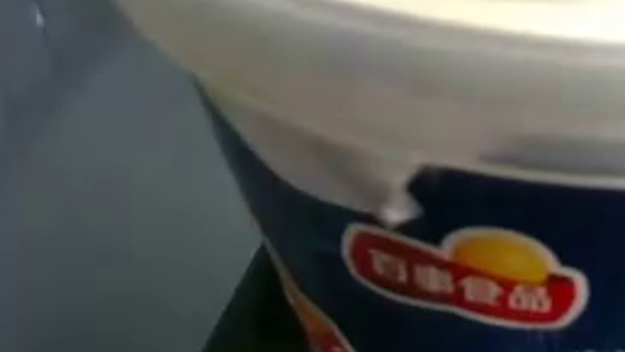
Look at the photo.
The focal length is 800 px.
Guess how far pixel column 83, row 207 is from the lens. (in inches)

11.4 in

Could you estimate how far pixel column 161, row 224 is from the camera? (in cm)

28.1 cm

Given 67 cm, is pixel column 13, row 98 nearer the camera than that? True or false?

true

